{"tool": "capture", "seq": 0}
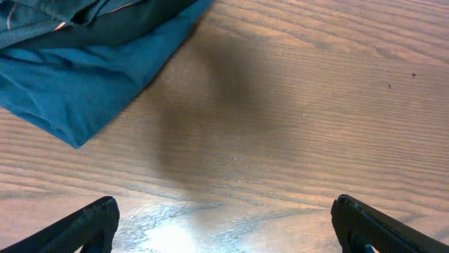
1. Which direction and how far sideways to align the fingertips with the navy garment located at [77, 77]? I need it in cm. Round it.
11 left
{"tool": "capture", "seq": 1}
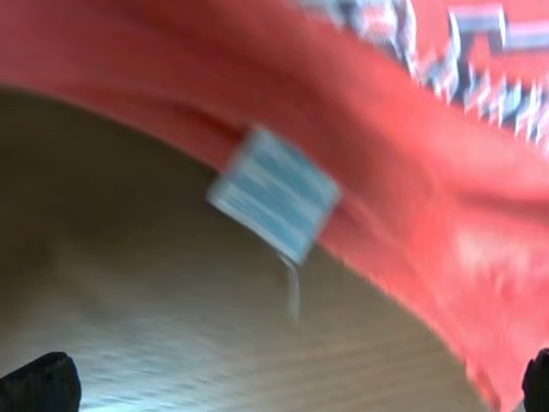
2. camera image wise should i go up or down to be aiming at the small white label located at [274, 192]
up
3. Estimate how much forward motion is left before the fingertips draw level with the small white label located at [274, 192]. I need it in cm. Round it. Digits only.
7
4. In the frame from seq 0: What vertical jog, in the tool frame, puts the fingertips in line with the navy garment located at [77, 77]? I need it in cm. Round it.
3 up
